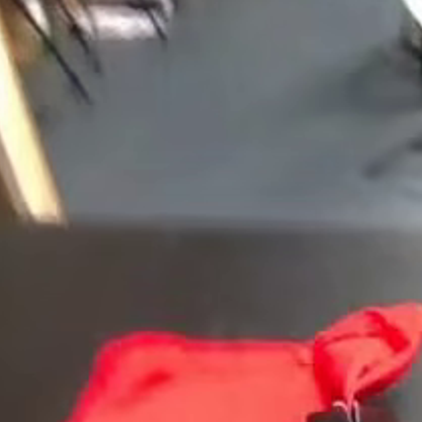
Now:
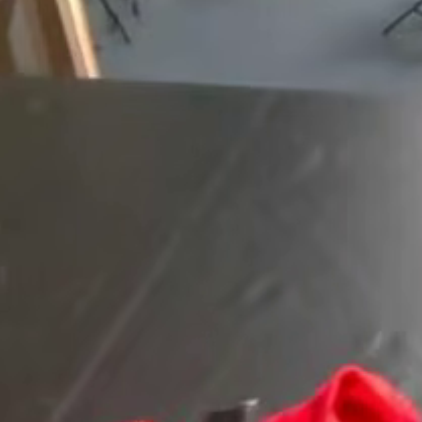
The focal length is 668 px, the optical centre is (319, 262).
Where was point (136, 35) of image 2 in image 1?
[98, 99]
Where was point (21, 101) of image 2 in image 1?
out of view
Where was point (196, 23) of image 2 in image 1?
[161, 82]
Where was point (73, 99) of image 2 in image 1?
out of view
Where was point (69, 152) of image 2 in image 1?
out of view
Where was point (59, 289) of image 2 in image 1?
out of view
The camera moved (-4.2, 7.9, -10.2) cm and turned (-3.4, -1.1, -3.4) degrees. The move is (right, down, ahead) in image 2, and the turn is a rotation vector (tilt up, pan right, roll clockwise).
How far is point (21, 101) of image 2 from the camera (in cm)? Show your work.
Same point in image 1: out of view, so can't triangulate
Estimated depth ≈ 48.8 cm
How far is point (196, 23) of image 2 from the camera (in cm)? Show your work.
Same point in image 1: (161, 82)
Lens distortion: small
Without the rotation = (161, 82) rotated by (3.4, 1.1, 3.4) degrees = (184, 31)
Disparity in x = 184 - 196 = -12 px
Pixels from centre = 184 - 319 = -135 px
Depth = (focal length × move right - pixels from centre × move ahead) / disparity = (668 × (-4.2) - (-135) × (-10.2)) / (-12) = (-2805.6 - 1377) / (-12) = -4182.6 / (-12) = 348.6 cm
